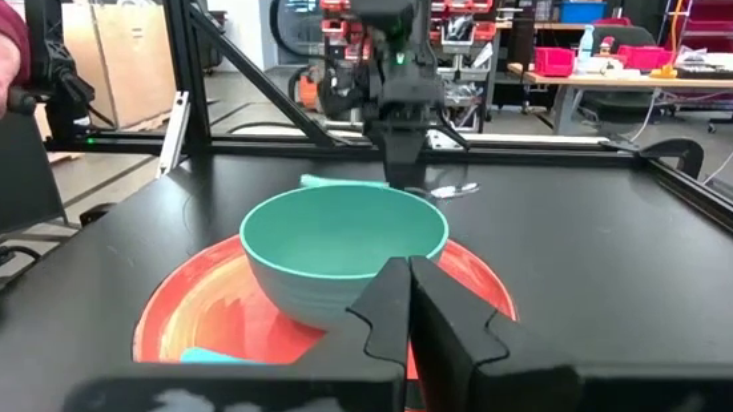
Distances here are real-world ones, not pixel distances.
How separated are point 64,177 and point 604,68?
10.875ft

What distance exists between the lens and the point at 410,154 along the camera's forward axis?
447 mm

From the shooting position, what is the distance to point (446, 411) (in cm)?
7.4

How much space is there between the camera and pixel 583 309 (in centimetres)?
34.7

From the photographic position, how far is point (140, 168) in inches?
119.77

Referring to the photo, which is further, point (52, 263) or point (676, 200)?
point (676, 200)

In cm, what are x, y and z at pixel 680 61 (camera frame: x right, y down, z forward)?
(151.5, -69.7, 207.4)

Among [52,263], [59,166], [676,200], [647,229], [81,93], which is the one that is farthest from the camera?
[59,166]

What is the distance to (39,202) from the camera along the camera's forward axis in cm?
223.2

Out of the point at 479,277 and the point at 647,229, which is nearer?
the point at 479,277

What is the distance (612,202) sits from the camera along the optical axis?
1.730 feet

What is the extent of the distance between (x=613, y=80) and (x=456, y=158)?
1690 millimetres

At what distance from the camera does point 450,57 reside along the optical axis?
1.965m

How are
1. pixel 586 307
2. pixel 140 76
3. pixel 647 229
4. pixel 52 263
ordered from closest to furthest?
pixel 586 307, pixel 52 263, pixel 647 229, pixel 140 76

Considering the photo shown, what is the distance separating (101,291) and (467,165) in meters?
0.488

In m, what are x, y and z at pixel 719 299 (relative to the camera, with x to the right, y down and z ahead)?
(0.290, 0.077, 0.357)

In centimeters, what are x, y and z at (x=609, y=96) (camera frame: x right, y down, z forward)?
(143.8, -64.8, 254.6)

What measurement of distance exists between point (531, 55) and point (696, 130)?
6.421ft

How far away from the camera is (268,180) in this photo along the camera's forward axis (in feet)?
1.978

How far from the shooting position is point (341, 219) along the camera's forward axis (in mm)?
378

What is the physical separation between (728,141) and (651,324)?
3654 millimetres

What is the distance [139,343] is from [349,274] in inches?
6.42

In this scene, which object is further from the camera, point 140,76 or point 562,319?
point 140,76
